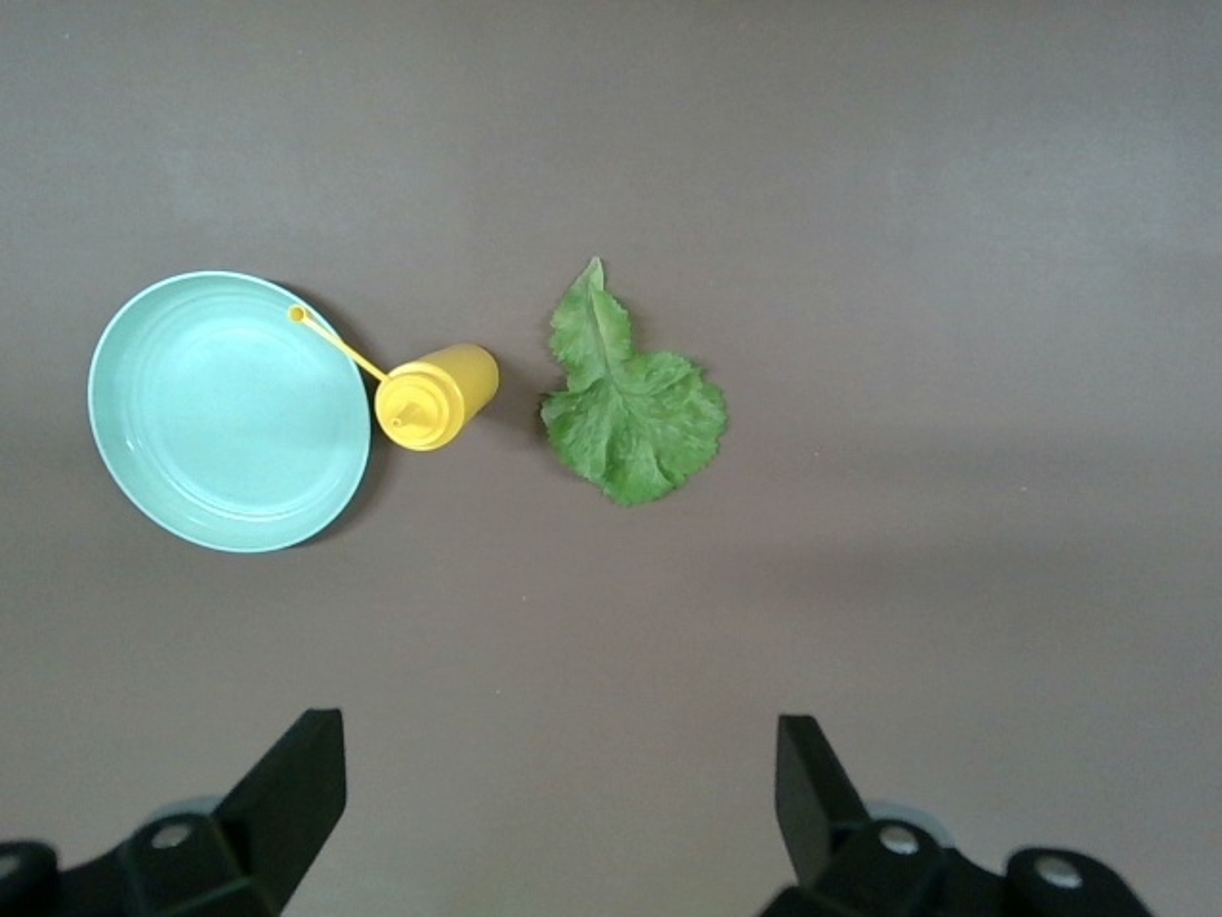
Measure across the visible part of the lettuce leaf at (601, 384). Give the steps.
Real span ≈ 14.4 cm
Edge pixels: (550, 329), (688, 477)
Apparent span = √((688 − 550)² + (477 − 329)²) = 202 px
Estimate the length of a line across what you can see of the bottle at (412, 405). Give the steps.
Real span ≈ 4.8 cm
Edge pixels: (410, 449), (415, 359)
Apparent span = √((415 − 410)² + (449 − 359)²) = 90 px
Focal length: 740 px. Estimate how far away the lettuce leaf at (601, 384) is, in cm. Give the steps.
Depth = focal length × real span ÷ apparent span = 740 × 14.4 ÷ 202 = 52.8 cm
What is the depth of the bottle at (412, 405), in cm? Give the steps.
Depth = focal length × real span ÷ apparent span = 740 × 4.8 ÷ 90 = 39.5 cm
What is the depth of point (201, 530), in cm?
53.6
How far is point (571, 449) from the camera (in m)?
0.513
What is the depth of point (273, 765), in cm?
12.6
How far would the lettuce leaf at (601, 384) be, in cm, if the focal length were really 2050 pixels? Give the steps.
Depth = focal length × real span ÷ apparent span = 2050 × 14.4 ÷ 202 = 146.1 cm
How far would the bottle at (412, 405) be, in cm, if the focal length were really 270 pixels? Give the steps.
Depth = focal length × real span ÷ apparent span = 270 × 4.8 ÷ 90 = 14.4 cm
